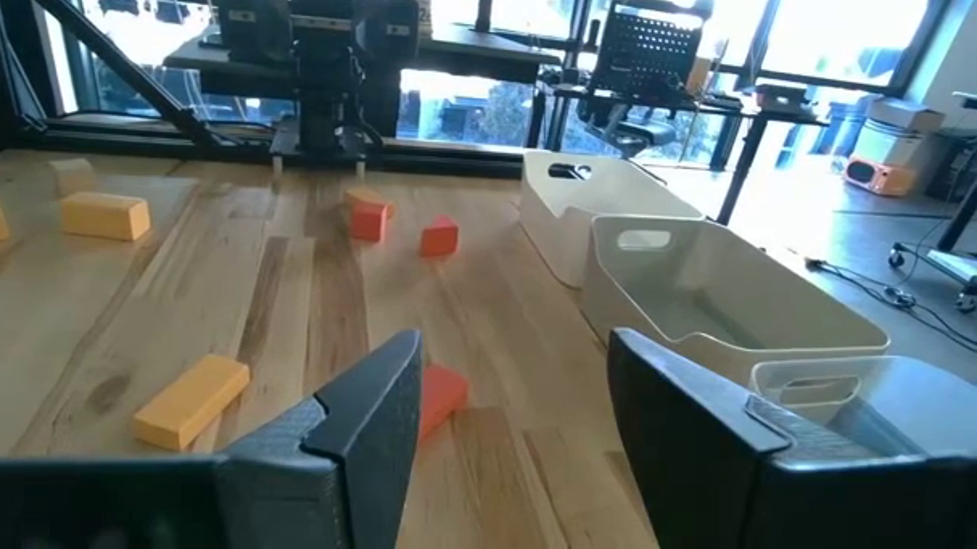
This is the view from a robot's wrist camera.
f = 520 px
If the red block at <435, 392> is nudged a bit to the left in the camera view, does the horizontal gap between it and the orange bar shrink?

yes

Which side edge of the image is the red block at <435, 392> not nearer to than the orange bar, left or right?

left

